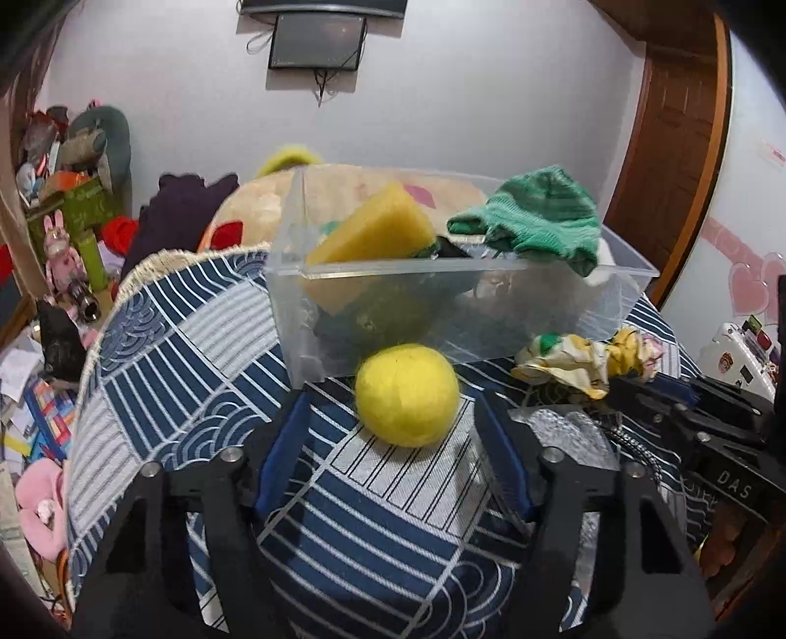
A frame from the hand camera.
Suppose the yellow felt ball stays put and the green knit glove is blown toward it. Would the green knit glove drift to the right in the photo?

No

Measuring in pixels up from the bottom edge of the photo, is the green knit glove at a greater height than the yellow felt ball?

Yes

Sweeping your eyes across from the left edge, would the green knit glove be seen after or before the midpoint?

After

